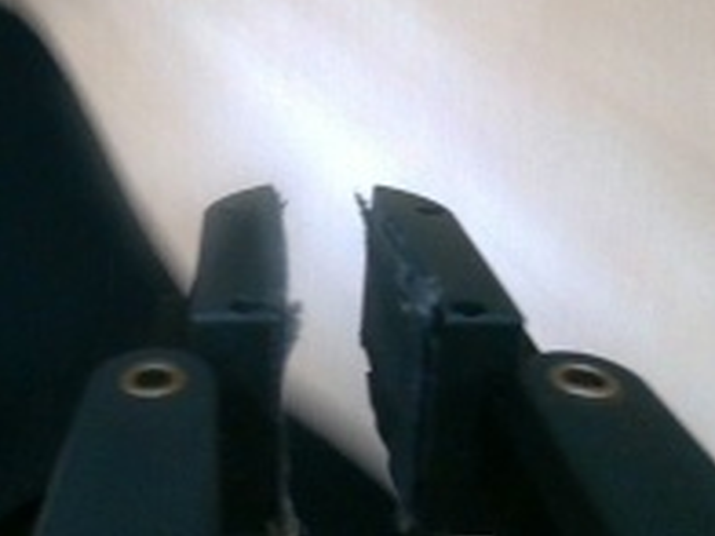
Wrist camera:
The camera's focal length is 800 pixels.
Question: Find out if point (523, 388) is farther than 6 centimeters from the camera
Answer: Yes

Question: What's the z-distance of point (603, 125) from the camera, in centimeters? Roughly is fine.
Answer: 21 centimeters

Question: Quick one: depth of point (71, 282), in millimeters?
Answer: 180 millimeters

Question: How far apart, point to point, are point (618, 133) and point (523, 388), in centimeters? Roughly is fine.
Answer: 15 centimeters

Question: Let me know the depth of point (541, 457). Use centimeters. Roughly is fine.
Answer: 7 centimeters

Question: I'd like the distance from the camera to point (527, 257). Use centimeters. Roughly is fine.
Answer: 19 centimeters

